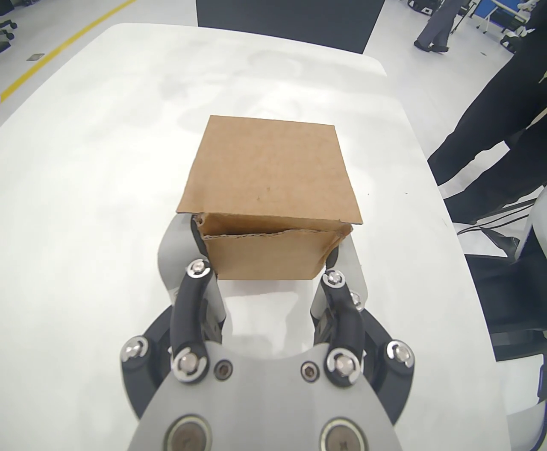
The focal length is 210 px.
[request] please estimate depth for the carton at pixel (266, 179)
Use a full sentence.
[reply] Relative to the camera, the carton at pixel (266, 179) sits at a depth of 10.0 centimetres.
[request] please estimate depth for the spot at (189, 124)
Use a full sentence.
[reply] Relative to the camera, the spot at (189, 124) sits at a depth of 27.0 centimetres.
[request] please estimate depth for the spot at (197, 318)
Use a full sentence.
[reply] Relative to the camera, the spot at (197, 318) sits at a depth of 7.3 centimetres.
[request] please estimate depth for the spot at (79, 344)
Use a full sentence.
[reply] Relative to the camera, the spot at (79, 344) sits at a depth of 14.5 centimetres.
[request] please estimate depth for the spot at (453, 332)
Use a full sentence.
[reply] Relative to the camera, the spot at (453, 332) sits at a depth of 17.4 centimetres.
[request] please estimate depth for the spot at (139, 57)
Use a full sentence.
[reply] Relative to the camera, the spot at (139, 57) sits at a depth of 33.6 centimetres.
